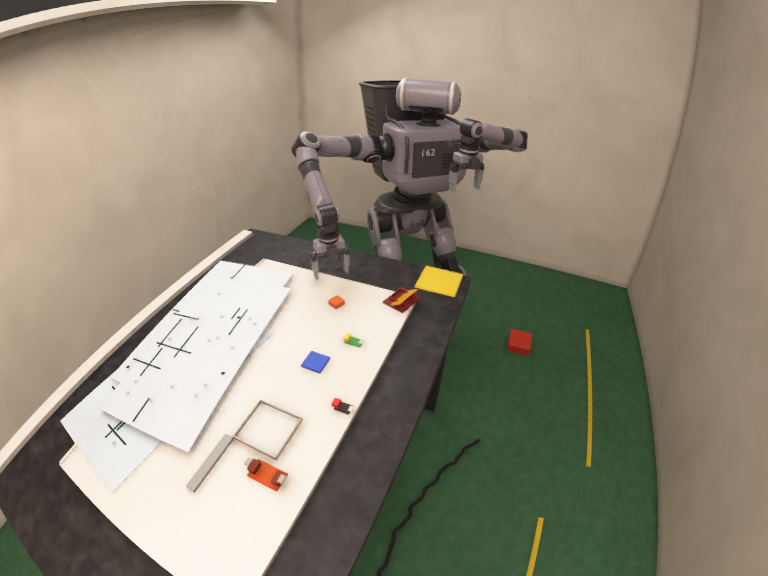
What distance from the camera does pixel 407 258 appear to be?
276.9 centimetres

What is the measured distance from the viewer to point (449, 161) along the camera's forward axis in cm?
145.2

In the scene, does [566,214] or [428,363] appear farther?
[566,214]

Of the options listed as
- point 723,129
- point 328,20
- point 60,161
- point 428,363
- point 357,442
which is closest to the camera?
point 357,442

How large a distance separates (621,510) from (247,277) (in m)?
1.828

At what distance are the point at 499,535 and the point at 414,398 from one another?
856mm

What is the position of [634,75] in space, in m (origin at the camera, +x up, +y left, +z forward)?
(1.334, -1.573, 1.694)

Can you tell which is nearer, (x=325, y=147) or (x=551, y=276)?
(x=325, y=147)

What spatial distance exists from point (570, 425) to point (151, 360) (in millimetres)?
1788

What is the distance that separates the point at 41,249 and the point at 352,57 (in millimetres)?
2304

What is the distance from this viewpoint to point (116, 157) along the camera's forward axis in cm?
138.3

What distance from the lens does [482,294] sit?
2431 mm

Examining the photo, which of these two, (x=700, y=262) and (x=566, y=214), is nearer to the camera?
(x=700, y=262)

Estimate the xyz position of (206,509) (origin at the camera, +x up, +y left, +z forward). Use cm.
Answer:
(-45.2, 36.2, 60.5)

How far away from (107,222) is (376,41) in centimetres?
205.7

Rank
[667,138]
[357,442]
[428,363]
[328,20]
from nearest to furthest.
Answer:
[357,442] < [428,363] < [667,138] < [328,20]

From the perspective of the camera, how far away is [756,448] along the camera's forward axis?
69.8 cm

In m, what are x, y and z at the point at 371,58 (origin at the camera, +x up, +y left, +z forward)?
(1.630, 0.089, 2.296)

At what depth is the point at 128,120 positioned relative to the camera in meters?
1.376

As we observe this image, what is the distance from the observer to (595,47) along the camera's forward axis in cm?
170.6

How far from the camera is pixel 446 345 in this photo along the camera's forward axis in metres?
1.031

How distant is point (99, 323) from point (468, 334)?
2.040 metres

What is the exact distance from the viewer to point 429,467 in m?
1.457
